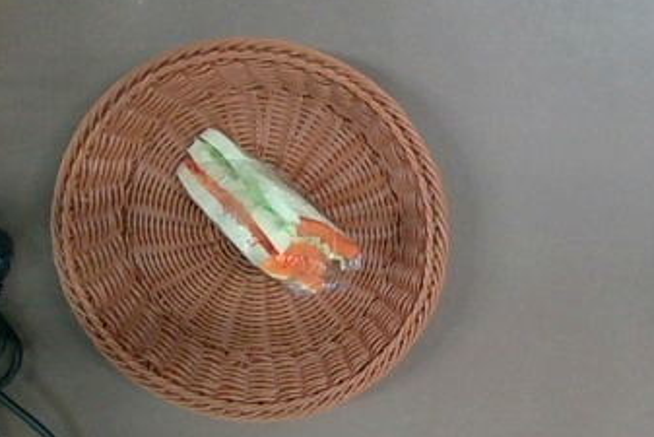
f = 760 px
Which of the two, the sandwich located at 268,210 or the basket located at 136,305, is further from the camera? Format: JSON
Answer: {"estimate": "basket"}
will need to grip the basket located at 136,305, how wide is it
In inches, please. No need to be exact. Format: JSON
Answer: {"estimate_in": 12}
